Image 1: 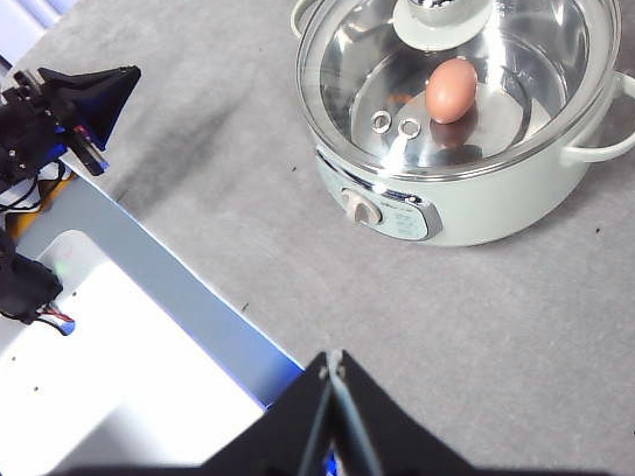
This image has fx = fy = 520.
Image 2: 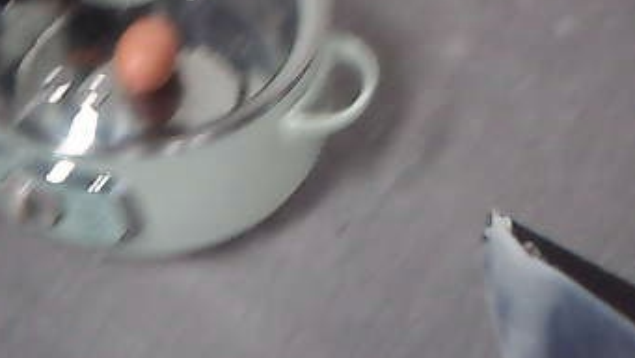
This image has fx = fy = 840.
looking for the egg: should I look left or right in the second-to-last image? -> Right
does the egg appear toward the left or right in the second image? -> Left
